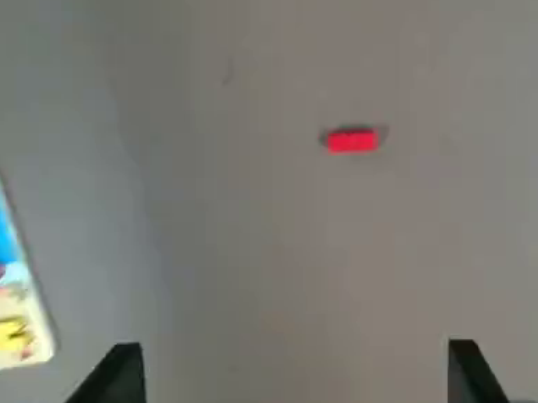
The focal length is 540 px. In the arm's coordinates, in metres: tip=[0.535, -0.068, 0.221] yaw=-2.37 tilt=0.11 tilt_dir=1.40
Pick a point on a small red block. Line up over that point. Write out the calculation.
Small red block: at (351, 141)
Where the gripper would land: (347, 181)
Gap right in the image ~ 0.003 m
Gap up in the image ~ 0.029 m
Image right, in the arm's axes = (cos(yaw), sin(yaw)) = (cos(-2.37), sin(-2.37)) = (-0.717, -0.697)
Image up, in the arm's axes = (-sin(yaw), cos(yaw)) = (0.697, -0.717)
Move = gap right * image right + gap up * image up = 0.003 * (-0.717, -0.697) + 0.029 * (0.697, -0.717) = (0.018, -0.023) m
Target = tip + move = (0.535, -0.068) + (0.018, -0.023) = (0.553, -0.091) m
Distance to move = sqrt(0.018**2 + (-0.023)**2) = 0.029 m
Already lined up (within 0.02 m)? 0.029 >= 0.02, so no
